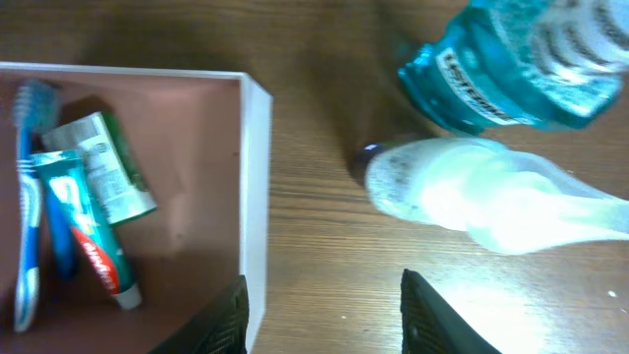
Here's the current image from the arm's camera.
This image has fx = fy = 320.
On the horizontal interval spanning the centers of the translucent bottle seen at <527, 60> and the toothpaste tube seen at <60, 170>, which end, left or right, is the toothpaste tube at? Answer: left
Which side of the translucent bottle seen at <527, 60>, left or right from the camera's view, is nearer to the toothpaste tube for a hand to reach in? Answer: left
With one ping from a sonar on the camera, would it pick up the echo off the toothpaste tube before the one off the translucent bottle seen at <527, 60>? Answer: no
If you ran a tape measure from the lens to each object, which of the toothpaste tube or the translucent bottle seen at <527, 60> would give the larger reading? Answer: the toothpaste tube
